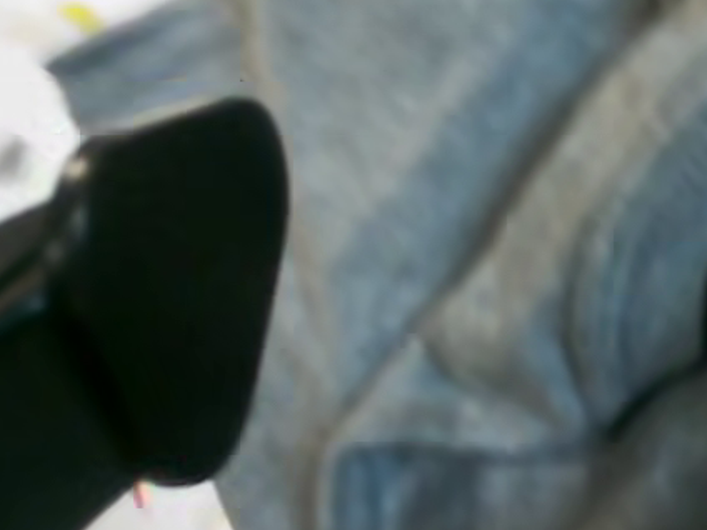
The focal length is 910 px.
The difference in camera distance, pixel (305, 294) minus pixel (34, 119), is -49 mm.
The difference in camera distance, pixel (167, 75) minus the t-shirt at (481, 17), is 47 mm.
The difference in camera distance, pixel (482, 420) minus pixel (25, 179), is -76 mm.
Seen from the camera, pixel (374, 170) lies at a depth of 208 mm.
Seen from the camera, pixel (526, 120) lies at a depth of 193 mm.
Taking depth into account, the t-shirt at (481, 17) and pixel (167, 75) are 85 mm apart.
